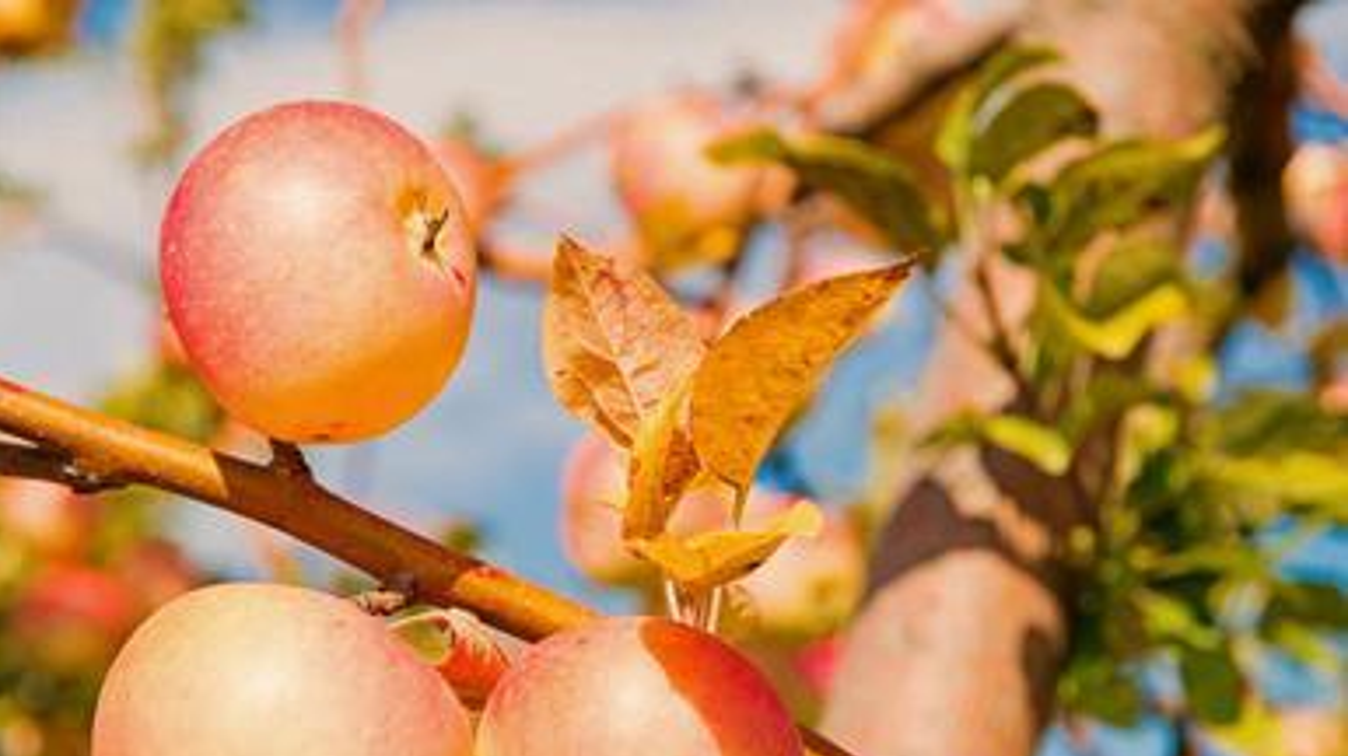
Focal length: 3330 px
The green leaf near x=849, y=180 appears at a camera distance of 1.067 m.
In the depth comparison of the spot at pixel x=355, y=642 and the spot at pixel x=936, y=509, the closer one is the spot at pixel x=355, y=642.
A string stretched from the ripe apple near x=320, y=271 to the green leaf near x=849, y=180 would measure 0.463 m.
The camera's distance to the ripe apple near x=320, y=271 comes out to 0.628 m.
The spot at pixel x=257, y=610 lies at roughly 0.606 m from the camera.
The photo places the yellow leaf near x=779, y=365 at a depth of 0.626 m.
